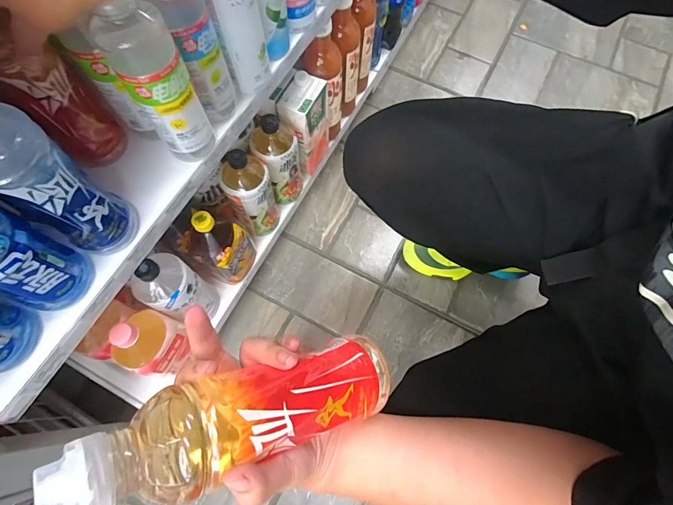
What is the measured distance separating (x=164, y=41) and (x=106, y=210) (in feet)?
0.587

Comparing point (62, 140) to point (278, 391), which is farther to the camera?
point (62, 140)

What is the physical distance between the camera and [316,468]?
0.294 metres

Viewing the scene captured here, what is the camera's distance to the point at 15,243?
1.033 ft

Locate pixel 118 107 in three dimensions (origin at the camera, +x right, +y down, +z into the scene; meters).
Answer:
(-0.257, -0.171, 0.429)

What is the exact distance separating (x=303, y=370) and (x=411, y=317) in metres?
0.567

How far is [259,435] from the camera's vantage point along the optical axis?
23.0cm

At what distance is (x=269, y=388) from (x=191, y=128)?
0.314 metres

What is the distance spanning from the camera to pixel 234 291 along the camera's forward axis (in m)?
0.737

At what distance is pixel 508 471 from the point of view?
0.289 metres

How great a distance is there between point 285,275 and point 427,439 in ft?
1.885

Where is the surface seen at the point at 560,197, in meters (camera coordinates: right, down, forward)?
(0.253, -0.063, 0.410)

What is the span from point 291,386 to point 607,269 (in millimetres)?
347

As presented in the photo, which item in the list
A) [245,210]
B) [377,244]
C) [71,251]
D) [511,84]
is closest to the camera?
[71,251]

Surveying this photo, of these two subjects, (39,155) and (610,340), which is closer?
(39,155)

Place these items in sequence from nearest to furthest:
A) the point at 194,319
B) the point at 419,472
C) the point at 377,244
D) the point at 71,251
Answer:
1. the point at 194,319
2. the point at 419,472
3. the point at 71,251
4. the point at 377,244

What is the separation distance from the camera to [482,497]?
288 millimetres

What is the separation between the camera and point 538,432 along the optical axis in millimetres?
323

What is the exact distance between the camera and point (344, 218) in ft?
2.915

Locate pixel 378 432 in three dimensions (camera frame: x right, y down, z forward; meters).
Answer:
(0.036, 0.155, 0.312)

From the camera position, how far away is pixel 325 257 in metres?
0.853

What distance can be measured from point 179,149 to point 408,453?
1.347 feet

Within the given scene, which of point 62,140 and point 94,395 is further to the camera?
point 94,395
